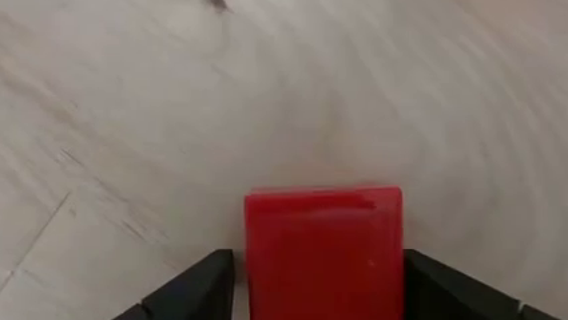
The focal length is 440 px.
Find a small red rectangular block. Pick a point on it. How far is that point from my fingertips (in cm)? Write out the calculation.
Where the fingertips would meet: at (314, 266), depth ≈ 10.9 cm
Small red rectangular block: at (325, 234), depth ≈ 9.3 cm
Ahead = object depth − fingertip depth = 9.3 − 10.9 = -1.6 cm
Right of the fingertips ≈ 0.1 cm
Down from the fingertips ≈ -0.9 cm
Total distance = √(ahead² + right² + down²) = √((-1.6)² + 0.1² + (-0.9)²) = 1.8 cm
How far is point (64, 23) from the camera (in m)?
0.104
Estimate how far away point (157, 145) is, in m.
0.108
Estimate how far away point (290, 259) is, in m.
0.094
